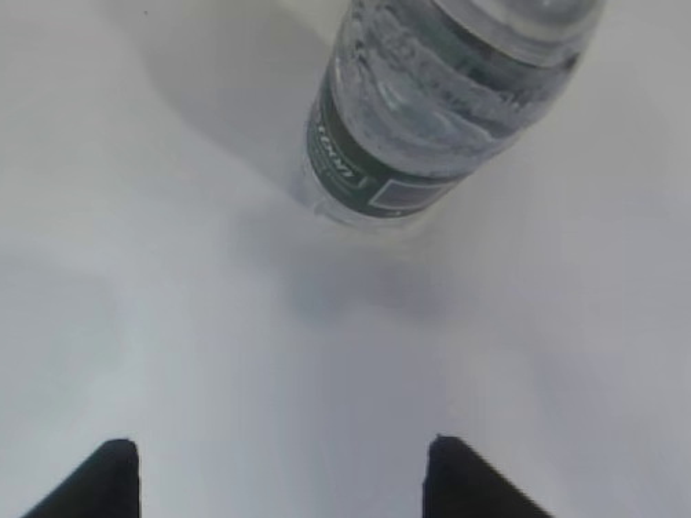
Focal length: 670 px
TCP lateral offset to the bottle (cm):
3 to the right
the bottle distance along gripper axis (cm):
6
